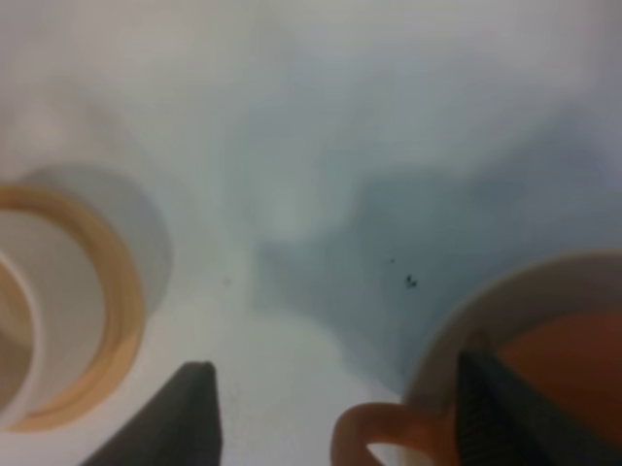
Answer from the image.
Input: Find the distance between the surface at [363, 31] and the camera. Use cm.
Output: 16.9 centimetres
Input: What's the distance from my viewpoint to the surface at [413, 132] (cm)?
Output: 17.0 centimetres
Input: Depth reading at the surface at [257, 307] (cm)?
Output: 17.9 centimetres
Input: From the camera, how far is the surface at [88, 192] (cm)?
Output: 17.8 centimetres
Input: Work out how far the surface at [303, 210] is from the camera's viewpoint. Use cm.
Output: 17.5 centimetres
